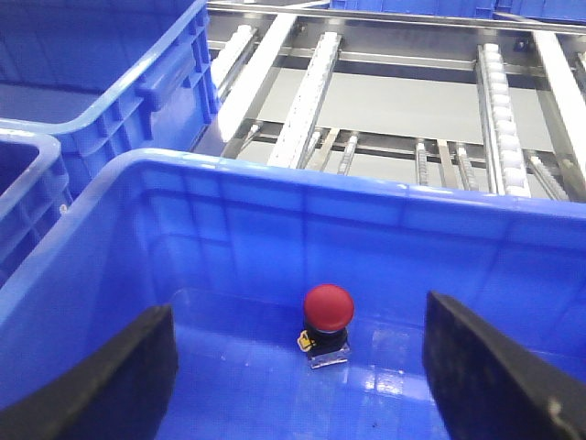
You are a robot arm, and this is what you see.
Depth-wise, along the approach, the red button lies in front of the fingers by 0.187 m.
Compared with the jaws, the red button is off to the right.
